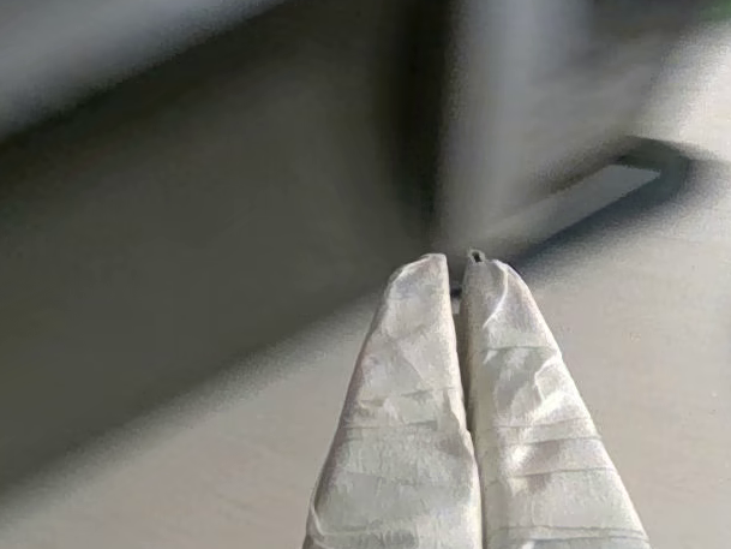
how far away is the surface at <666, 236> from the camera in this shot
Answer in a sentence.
The surface at <666, 236> sits about 43.8 centimetres away.
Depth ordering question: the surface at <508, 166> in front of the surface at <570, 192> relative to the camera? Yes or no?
Yes.
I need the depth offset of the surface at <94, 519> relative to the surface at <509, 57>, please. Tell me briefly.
15.5 centimetres behind.
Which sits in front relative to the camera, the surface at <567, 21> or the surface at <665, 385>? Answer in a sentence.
The surface at <567, 21> is closest.
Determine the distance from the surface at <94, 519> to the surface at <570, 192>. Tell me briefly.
Around 30.0 centimetres, point to point.
